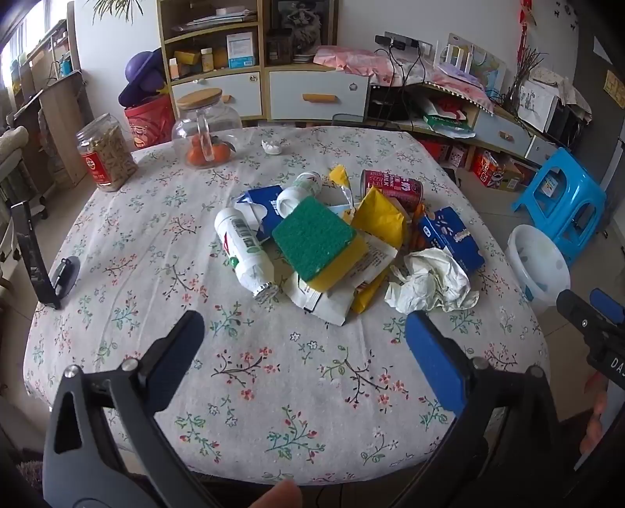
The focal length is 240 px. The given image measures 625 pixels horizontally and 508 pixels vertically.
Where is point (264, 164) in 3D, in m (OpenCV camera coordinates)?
(-0.068, -0.142, 0.398)

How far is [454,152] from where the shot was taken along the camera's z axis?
1.038 m

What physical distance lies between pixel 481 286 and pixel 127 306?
43.6 centimetres

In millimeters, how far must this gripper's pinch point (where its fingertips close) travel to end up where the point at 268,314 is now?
112

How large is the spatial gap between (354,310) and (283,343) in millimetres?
79

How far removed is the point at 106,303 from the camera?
8.53 inches

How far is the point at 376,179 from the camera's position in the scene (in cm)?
30.2

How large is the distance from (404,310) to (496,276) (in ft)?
0.575

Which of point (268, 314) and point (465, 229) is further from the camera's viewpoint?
point (465, 229)

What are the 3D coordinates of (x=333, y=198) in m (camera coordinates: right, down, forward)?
(0.044, -0.070, 0.347)

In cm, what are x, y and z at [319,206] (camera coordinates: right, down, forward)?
(1.5, -3.8, 22.7)

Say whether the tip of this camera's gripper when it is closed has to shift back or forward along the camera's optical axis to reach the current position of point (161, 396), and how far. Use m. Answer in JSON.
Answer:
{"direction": "back", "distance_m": 0.070}

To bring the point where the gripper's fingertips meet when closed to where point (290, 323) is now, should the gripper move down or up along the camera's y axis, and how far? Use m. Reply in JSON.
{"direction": "down", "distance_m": 0.041}

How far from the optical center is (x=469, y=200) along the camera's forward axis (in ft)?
2.906

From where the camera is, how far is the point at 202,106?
0.324m

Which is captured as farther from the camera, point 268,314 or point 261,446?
point 268,314

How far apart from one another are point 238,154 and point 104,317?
0.351 m

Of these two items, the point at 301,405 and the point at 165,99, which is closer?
the point at 301,405

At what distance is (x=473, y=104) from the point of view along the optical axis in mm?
758

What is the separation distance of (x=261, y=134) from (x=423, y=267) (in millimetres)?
417

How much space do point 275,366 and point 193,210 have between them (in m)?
0.245

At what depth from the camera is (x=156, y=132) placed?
0.846 m

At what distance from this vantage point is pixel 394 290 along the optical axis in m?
0.229

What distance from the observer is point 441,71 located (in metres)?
0.734

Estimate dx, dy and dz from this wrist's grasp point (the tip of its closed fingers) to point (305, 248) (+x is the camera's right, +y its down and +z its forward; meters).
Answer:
(0.002, -0.033, 0.078)

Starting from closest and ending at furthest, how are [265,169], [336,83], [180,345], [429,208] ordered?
[180,345] < [429,208] < [265,169] < [336,83]

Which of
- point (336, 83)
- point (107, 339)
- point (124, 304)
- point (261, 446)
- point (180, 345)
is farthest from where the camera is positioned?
point (336, 83)
